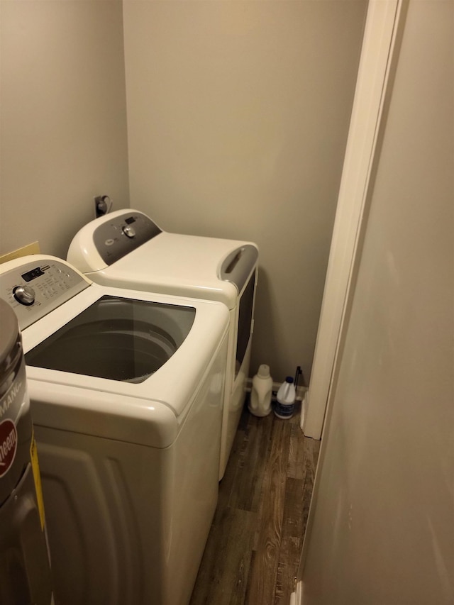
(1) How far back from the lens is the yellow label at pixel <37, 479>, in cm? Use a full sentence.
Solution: The range from the camera to the yellow label at pixel <37, 479> is 112.1 centimetres.
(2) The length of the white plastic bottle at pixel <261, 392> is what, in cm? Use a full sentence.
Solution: The actual length of the white plastic bottle at pixel <261, 392> is close to 25.5 centimetres.
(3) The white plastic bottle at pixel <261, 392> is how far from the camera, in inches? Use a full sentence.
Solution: The distance from the camera to the white plastic bottle at pixel <261, 392> is 104.6 inches.
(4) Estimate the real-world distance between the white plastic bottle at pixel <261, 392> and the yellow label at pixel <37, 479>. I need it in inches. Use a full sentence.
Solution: The distance separating the white plastic bottle at pixel <261, 392> and the yellow label at pixel <37, 479> is roughly 64.3 inches.
